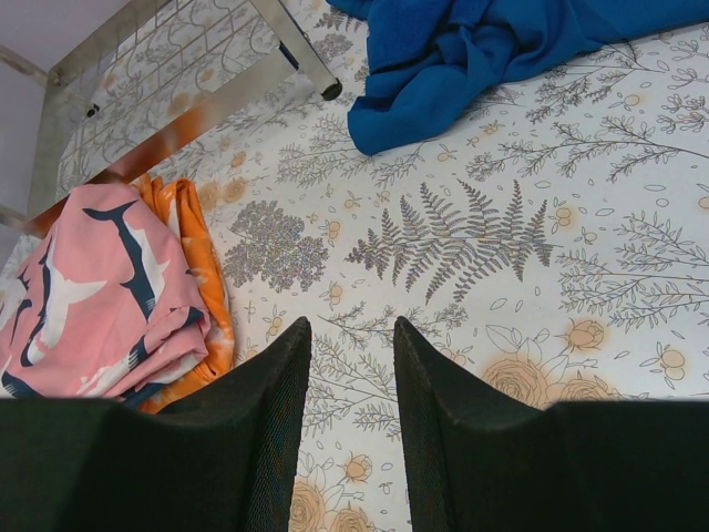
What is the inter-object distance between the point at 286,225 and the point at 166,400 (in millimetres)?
182

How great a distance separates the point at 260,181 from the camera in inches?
17.51

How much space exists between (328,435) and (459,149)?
0.243 meters

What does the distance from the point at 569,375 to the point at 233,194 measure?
0.354 metres

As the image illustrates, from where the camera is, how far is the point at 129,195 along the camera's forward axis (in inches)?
16.90

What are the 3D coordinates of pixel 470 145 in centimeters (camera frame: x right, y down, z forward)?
(9.2, -9.9, 34.4)

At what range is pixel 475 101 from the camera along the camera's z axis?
0.356m

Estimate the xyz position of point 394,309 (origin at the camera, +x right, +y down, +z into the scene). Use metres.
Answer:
(0.030, 0.029, 0.326)

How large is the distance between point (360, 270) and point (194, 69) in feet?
1.380

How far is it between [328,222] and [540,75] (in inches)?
8.11

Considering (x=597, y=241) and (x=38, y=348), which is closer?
(x=597, y=241)

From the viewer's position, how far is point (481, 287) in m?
0.302

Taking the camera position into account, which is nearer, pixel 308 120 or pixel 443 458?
pixel 443 458

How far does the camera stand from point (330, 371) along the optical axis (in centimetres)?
33.4

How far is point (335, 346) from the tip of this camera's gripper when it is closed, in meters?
0.195

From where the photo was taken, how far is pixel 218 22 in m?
0.596

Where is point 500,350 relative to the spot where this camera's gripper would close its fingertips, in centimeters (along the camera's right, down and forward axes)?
(9.6, 3.3, 13.3)

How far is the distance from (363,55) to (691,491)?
469 mm

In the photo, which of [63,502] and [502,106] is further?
[502,106]

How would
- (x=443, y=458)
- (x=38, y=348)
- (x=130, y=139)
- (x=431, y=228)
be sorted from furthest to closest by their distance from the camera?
(x=130, y=139)
(x=38, y=348)
(x=431, y=228)
(x=443, y=458)

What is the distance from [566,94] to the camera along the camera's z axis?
0.321 metres

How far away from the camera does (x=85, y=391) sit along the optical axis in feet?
1.124

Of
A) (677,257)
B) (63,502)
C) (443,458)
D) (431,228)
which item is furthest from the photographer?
(431,228)

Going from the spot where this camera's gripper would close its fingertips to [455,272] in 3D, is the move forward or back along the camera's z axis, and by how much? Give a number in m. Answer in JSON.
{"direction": "forward", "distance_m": 0.166}

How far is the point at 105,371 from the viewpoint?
1.115ft

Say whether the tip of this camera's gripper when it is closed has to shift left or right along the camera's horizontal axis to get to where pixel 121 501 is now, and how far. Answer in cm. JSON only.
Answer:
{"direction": "left", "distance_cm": 1.9}

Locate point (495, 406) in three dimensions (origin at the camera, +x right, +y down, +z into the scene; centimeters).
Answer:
(2.5, 2.4, 7.6)
